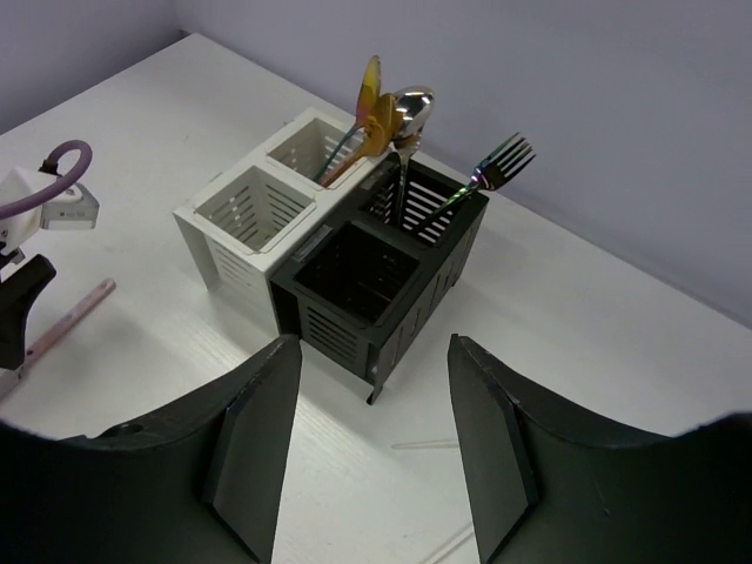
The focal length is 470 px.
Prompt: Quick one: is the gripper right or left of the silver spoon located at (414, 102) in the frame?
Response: left

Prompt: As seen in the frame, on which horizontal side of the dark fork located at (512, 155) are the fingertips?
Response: left

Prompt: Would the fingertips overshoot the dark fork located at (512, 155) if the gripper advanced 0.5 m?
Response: yes

